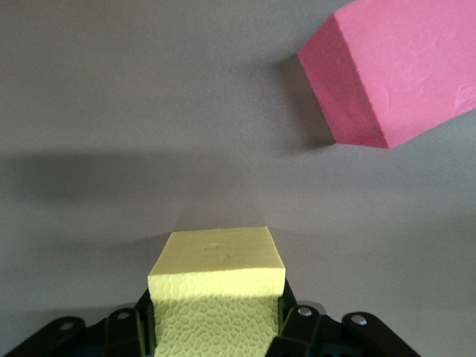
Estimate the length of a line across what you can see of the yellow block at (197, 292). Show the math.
Real span: about 5.7 cm
Opposite edges: (149, 292), (282, 292)
Span in the image = 282 - 149 = 133 px
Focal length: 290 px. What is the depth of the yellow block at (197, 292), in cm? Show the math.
Depth = focal length * real span / span in the image = 290 * 5.7 / 133 = 12.4 cm
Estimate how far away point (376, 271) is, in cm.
19.0
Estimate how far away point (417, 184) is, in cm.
18.1
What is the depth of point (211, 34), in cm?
16.3
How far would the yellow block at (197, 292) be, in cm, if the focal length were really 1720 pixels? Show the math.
Depth = focal length * real span / span in the image = 1720 * 5.7 / 133 = 73.7 cm
